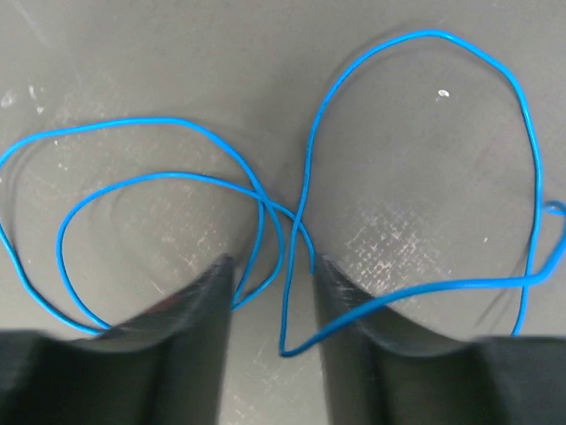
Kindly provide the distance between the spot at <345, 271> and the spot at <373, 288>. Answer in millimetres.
approximately 14 mm

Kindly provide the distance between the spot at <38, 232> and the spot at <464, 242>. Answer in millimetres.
approximately 173 mm

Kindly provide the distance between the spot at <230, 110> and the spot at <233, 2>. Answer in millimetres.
approximately 38 mm

